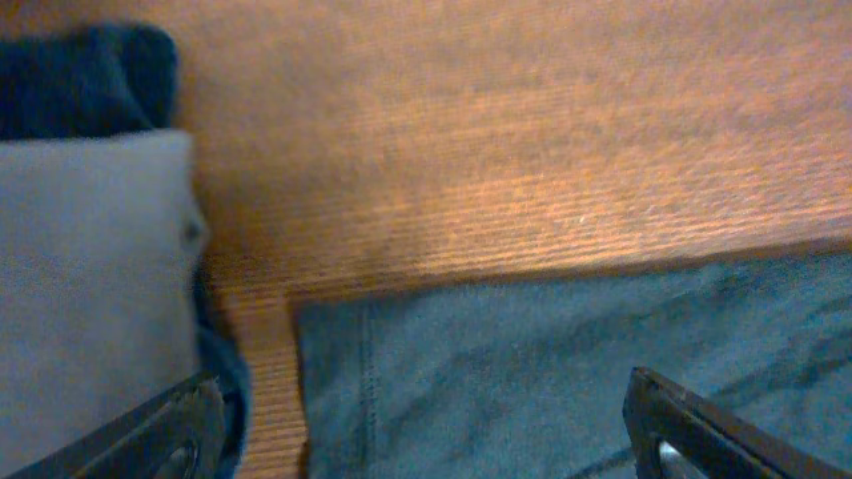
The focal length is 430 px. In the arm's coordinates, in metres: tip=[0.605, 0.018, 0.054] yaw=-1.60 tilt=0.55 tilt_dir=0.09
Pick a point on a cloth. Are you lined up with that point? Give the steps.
Cloth: at (466, 377)
Spot straight below the gripper: (435, 350)
Error right in the image ≈ 0.010 m
Error up in the image ≈ -0.009 m
Image right, in the arm's axes = (cos(yaw), sin(yaw)) = (cos(-1.60), sin(-1.60)) = (-0.029, -1.000)
Image up, in the arm's axes = (-sin(yaw), cos(yaw)) = (1.000, -0.029)
Move = error right × image right + error up × image up = 0.010 × (-0.029, -1.000) + (-0.009) × (1.000, -0.029) = (-0.009, -0.010) m
Goal = tip + move = (0.605, 0.018) + (-0.009, -0.010) = (0.596, 0.008) m
Length of the move = √((-0.009)² + (-0.010)²) = 0.013 m
Lined up (within 0.02 m)? 0.013 < 0.02, so yes
